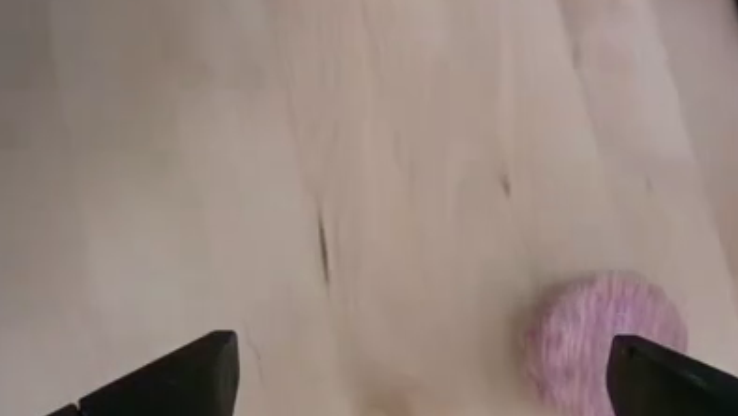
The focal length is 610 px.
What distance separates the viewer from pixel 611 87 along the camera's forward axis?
12.26 inches

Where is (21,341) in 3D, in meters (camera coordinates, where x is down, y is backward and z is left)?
(0.056, -0.246, 0.144)

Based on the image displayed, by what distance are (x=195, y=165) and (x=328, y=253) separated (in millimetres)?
71

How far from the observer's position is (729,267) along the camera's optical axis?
0.298m

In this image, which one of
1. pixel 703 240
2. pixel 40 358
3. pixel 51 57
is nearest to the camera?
pixel 40 358

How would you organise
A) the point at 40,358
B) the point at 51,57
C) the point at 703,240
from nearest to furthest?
the point at 40,358
the point at 51,57
the point at 703,240

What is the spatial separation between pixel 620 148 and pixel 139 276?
9.30 inches

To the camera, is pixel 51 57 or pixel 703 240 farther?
pixel 703 240

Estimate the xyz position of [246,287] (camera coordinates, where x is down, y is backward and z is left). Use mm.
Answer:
(35, -261, 53)

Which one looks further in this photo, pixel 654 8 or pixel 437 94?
pixel 654 8

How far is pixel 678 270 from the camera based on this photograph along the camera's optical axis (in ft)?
0.967

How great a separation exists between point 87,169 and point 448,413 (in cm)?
19.0

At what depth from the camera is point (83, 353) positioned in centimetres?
24.8

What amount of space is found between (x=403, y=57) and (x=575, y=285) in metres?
0.133

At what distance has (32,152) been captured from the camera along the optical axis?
10.36 inches

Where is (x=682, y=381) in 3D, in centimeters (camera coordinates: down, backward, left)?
(2.5, -8.4, -4.4)

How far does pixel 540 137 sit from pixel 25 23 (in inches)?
9.60

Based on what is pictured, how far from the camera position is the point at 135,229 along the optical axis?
0.261 meters

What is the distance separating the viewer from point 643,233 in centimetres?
29.7

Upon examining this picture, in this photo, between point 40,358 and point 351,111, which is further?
point 351,111

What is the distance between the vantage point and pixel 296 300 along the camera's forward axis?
263 millimetres

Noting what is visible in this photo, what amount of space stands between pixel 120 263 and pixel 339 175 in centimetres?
10.3

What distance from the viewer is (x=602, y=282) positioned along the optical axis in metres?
0.259
